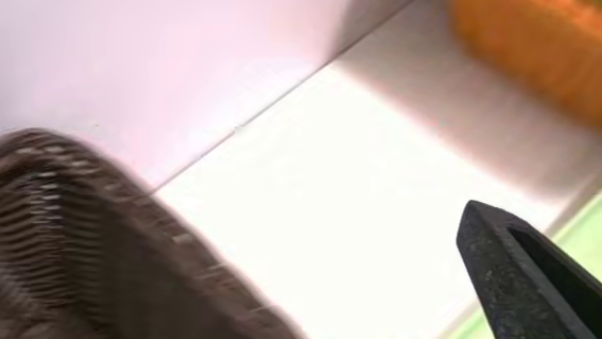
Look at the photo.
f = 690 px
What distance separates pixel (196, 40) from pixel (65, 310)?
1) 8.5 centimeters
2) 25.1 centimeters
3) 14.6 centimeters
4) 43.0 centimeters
3) 14.6 centimeters
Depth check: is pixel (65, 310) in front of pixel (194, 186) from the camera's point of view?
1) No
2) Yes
2) Yes
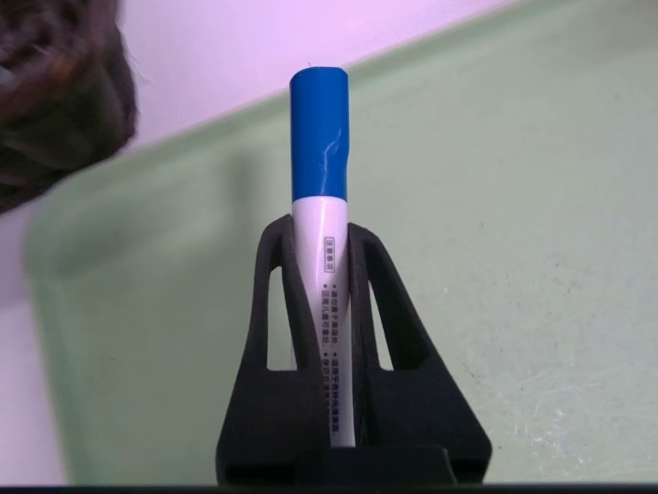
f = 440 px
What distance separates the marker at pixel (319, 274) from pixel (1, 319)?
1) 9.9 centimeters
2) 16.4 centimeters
2) 16.4 centimeters
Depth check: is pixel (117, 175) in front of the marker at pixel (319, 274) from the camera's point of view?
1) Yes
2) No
2) No
